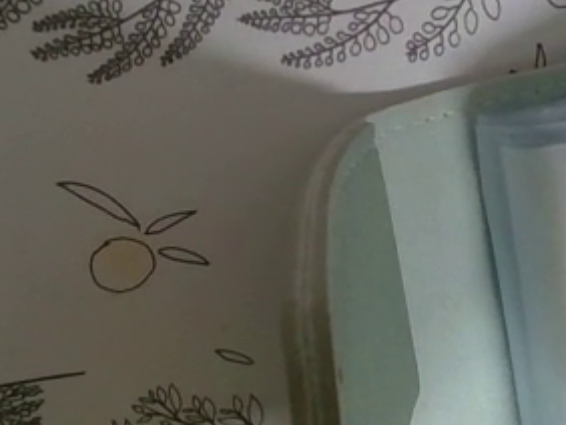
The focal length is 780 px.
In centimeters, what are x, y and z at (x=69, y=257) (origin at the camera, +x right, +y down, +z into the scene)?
(-2.8, 0.6, 10.5)

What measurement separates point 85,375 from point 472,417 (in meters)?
0.057

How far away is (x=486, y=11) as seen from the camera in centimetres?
11.3

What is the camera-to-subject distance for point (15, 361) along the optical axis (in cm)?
10.7

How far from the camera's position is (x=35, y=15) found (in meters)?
0.098

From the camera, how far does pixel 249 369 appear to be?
0.116 m

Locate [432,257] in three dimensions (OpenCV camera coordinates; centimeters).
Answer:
(2.2, 0.6, 11.3)

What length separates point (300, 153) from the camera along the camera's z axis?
11.0cm

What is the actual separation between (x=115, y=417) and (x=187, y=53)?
52 mm

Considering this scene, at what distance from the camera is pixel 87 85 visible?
0.101 meters

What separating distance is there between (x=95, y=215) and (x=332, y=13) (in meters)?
0.042

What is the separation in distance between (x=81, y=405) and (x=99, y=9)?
5.4 centimetres

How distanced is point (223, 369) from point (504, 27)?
0.214 feet

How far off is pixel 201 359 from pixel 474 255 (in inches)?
1.67

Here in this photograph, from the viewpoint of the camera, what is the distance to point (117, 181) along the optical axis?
10.5cm

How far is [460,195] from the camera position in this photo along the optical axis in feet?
0.368

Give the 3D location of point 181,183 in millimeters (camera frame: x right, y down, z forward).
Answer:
(-14, -4, 107)

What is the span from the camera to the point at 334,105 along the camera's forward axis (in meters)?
0.110
